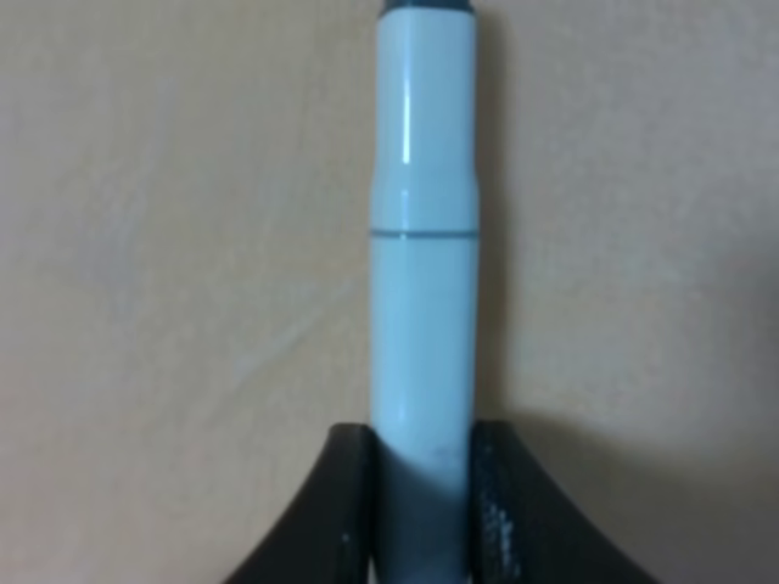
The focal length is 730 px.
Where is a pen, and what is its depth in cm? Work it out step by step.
Position in the image: (426, 191)
Edge pixels: (371, 292), (476, 292)
Size in the image = 476 - 371 = 105 px
True size: about 1.6 cm
Distance = focal length * true size / size in the image = 730 * 1.6 / 105 = 11.1 cm
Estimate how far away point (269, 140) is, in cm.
11.8
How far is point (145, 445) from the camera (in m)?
0.127
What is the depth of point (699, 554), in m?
0.126
